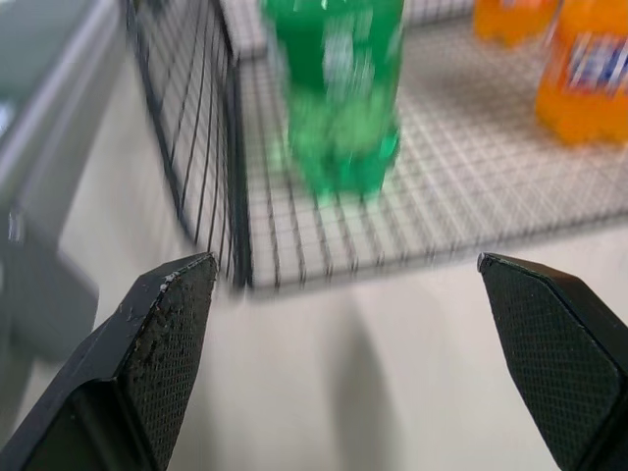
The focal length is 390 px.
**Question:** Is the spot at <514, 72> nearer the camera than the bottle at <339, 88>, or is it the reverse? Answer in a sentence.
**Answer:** The bottle at <339, 88> is nearer the lens.

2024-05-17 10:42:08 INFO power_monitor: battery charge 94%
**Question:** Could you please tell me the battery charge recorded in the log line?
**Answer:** 94%

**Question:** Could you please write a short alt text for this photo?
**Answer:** A blurry close-up from a gripper's camera shows colourful bottles standing on a dark wire mesh surface.

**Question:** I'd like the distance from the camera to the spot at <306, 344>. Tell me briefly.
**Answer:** About 156 mm from the camera.

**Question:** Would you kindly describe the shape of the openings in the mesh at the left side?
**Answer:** The openings look like small diamonds formed by crossing wires.

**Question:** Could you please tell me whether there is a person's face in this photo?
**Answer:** No, there is no person's face in view.

